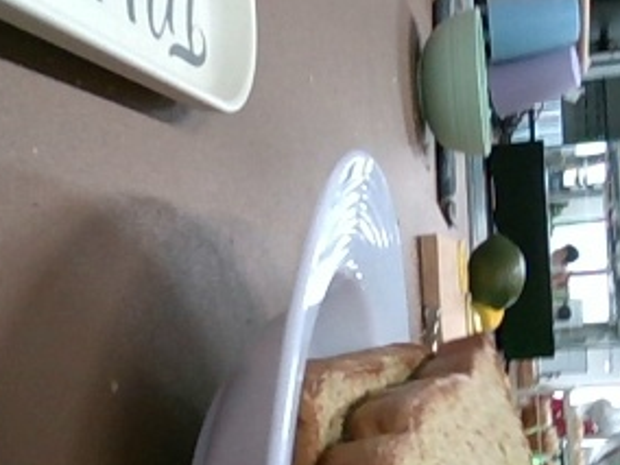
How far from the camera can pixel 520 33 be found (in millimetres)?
1075

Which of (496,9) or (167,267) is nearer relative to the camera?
(167,267)

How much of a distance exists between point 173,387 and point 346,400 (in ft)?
0.180

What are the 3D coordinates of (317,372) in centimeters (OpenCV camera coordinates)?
(0.2, 3.1, 18.6)

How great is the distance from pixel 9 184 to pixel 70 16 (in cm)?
4.4

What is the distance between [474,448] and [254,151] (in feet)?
0.475

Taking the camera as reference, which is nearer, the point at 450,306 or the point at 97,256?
the point at 97,256

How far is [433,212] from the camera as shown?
0.850 m

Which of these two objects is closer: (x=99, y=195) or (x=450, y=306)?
(x=99, y=195)

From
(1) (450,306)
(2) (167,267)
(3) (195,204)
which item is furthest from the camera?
(1) (450,306)

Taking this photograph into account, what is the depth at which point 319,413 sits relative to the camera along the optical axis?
17.3cm

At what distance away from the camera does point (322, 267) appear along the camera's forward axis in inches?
7.25

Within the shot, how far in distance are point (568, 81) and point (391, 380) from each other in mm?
963

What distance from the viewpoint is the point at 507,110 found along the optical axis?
3.721 ft

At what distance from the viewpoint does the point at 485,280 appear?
0.980 meters

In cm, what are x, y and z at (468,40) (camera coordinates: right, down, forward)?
(14.1, -16.8, 78.0)

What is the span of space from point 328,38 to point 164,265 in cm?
24.6

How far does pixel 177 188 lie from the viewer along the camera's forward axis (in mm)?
237

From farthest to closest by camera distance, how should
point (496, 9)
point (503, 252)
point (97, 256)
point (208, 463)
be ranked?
point (496, 9), point (503, 252), point (97, 256), point (208, 463)

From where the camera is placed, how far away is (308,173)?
0.383 m

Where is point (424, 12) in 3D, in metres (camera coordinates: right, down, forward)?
(0.114, -0.216, 0.876)

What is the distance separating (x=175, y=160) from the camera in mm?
237
